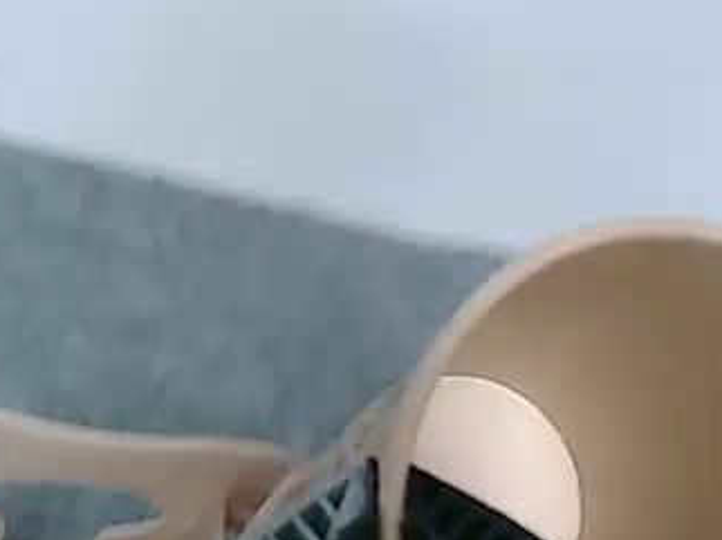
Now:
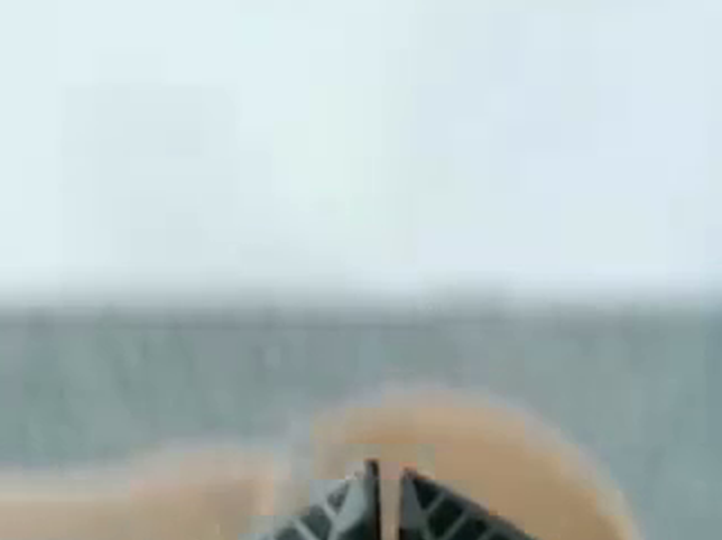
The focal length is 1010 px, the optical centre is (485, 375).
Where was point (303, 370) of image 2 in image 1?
[325, 287]
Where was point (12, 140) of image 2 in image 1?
[116, 22]
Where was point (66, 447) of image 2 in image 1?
[99, 311]
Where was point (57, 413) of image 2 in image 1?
[97, 276]
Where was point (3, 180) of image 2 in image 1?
[99, 53]
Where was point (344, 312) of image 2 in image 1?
[375, 237]
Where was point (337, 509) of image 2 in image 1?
on the gripper
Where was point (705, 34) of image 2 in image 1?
out of view
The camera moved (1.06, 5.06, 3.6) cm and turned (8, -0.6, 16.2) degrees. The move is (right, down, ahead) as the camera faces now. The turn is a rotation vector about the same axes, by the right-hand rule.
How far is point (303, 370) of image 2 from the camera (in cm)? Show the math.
In image 1: (325, 287)
Lens distortion: small
With the camera's turn undone = (325, 287) rotated by (-8, 0.6, -16.2) degrees = (337, 473)
Parallax in y = 473 - 370 = 103 px
Pixels from centre = 473 - 375 = 98 px
Depth = (focal length * move down - pixels from centre * move ahead) / parallax = (1010 * 5.06 - 98 * 3.6) / 103 = (5110.6 - 352.8) / 103 = 4757.8 / 103 = 46.2 cm
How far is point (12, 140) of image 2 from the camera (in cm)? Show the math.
In image 1: (116, 22)
Lens distortion: small
With the camera's turn undone = (116, 22) rotated by (-8, 0.6, -16.2) degrees = (77, 283)
Parallax in y = 283 - 140 = 143 px
Pixels from centre = 283 - 375 = -92 px
Depth = (focal length * move down - pixels from centre * move ahead) / parallax = (1010 * 5.06 - (-92) * 3.6) / 143 = (5110.6 - (-331.2)) / 143 = 5441.8 / 143 = 38.1 cm
